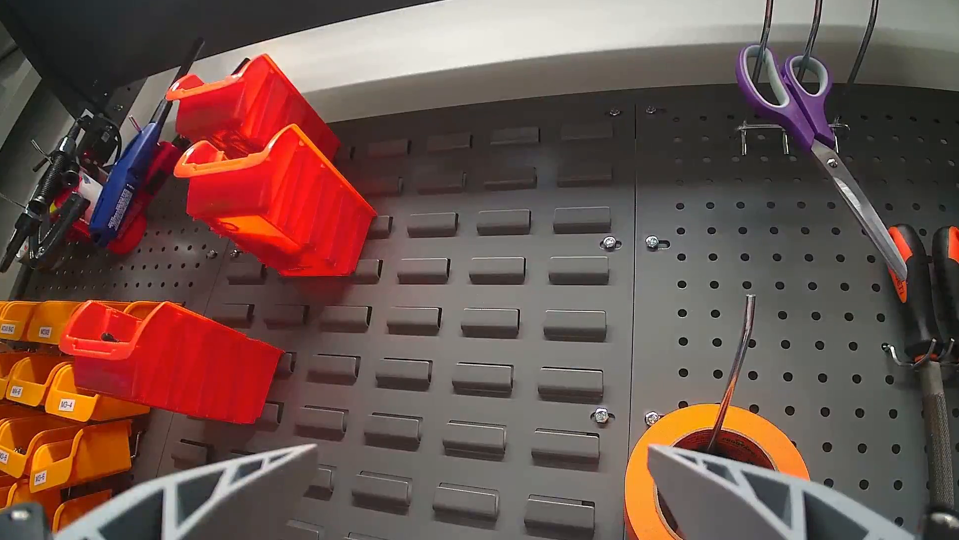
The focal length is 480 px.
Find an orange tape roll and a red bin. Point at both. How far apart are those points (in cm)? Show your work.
Orange tape roll: pixel (754, 440), depth ~ 29.4 cm
Red bin: pixel (281, 200), depth ~ 37.1 cm
Offset across the image ~ 37.3 cm
Depth offset = 37.1 - 29.4 = 7.7 cm
Distance = sqrt(offset across the image**2 + depth offset**2) = sqrt(37.3**2 + 7.7**2) = 38.1 cm
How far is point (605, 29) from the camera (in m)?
0.661
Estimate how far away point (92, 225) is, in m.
0.443
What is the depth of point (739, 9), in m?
0.614
